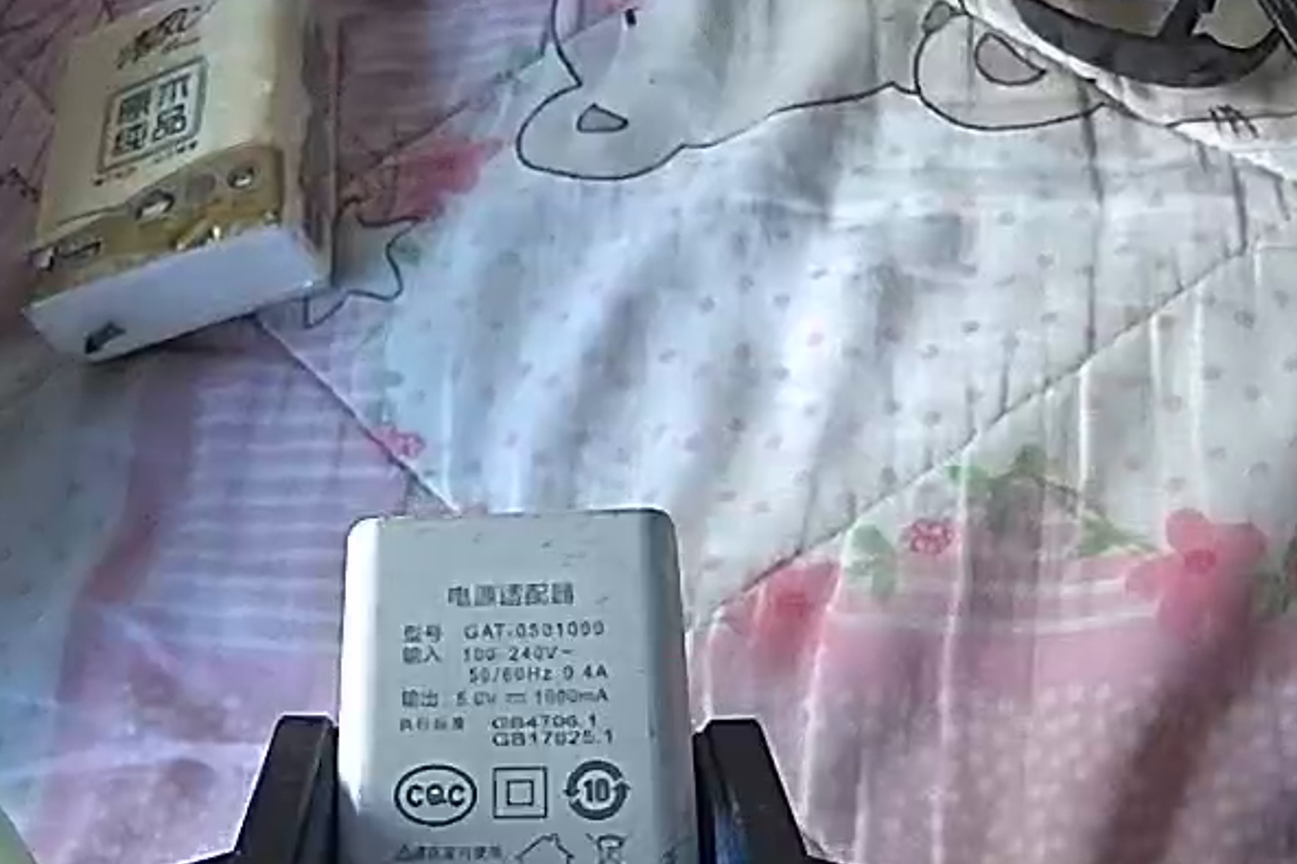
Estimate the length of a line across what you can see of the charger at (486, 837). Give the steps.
True size ≈ 2.9 cm
Edge pixels: (340, 840), (694, 835)
Apparent size = √((694 - 340)² + (840 - 835)²) = 354 px
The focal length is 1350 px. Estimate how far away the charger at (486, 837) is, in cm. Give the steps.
Depth = focal length × true size / apparent size = 1350 × 2.9 / 354 = 11.1 cm
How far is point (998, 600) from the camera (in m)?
0.175
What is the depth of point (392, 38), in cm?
27.1
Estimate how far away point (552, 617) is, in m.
0.114
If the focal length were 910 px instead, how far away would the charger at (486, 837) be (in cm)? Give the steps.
Depth = focal length × true size / apparent size = 910 × 2.9 / 354 = 7.5 cm
